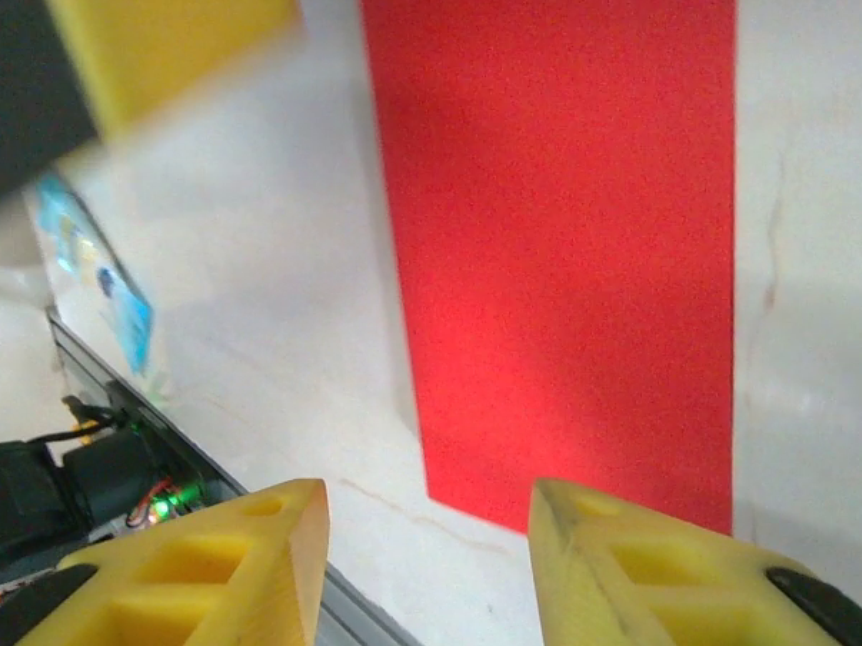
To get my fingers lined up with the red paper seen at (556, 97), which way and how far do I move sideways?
Right: 2.9 cm
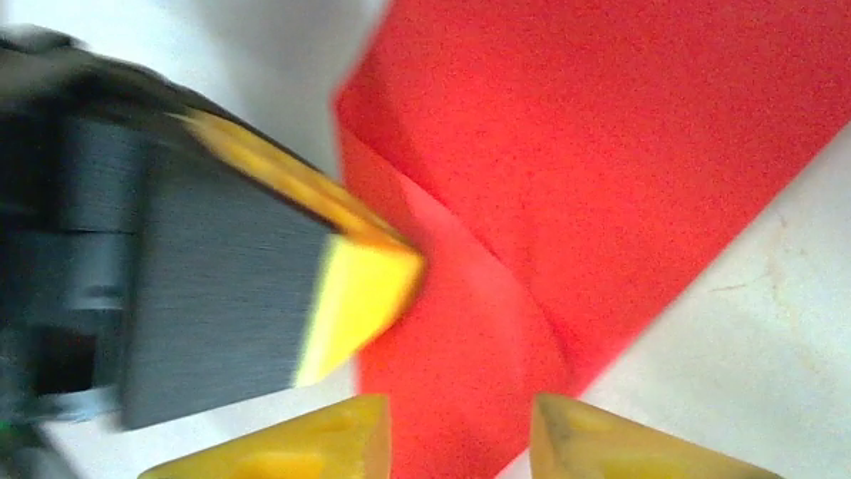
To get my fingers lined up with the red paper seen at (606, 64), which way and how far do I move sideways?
Right: 3.0 cm
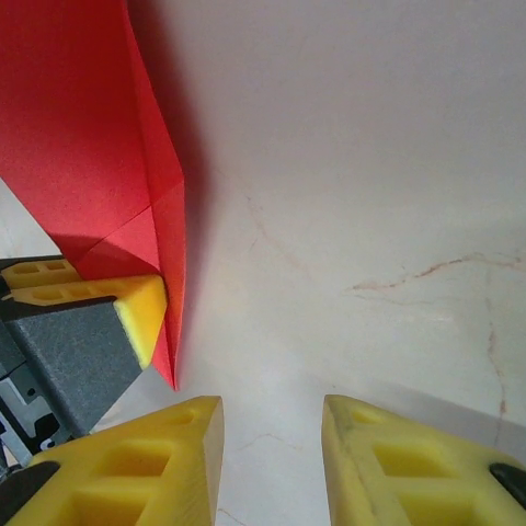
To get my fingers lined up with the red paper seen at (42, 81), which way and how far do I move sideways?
Left: 7.5 cm
